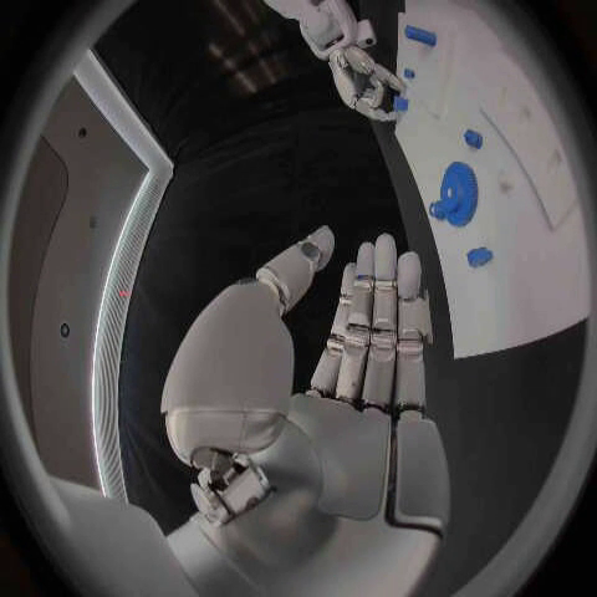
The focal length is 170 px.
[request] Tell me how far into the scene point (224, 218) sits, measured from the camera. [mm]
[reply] About 848 millimeters.
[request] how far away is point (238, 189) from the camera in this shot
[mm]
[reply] Around 882 millimeters.
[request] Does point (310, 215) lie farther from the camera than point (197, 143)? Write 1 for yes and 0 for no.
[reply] 0
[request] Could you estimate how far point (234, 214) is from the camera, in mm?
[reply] Roughly 835 millimeters.
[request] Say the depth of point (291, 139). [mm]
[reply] It's roughly 890 millimeters from the lens.
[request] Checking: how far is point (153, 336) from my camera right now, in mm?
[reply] The depth is 770 millimeters.
